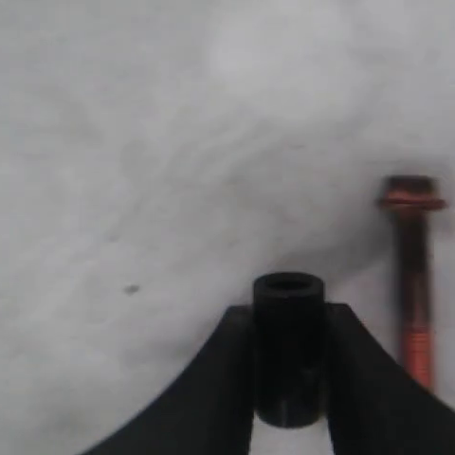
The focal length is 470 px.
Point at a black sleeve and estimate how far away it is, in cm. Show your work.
Pixel: (289, 354)
Edge pixels: (290, 272), (290, 427)
Span in pixels = 427 − 272 = 155 px
Physical span ≈ 3.6 cm
Distance from the camera = focal length × physical span / span in pixels = 470 × 3.6 / 155 = 10.9 cm
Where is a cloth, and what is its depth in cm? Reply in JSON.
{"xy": [122, 142], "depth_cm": 13.8}
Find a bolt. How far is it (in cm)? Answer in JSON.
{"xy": [414, 275], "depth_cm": 14.8}
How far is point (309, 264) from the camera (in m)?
0.151
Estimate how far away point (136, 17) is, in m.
0.137
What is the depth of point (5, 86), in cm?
13.2
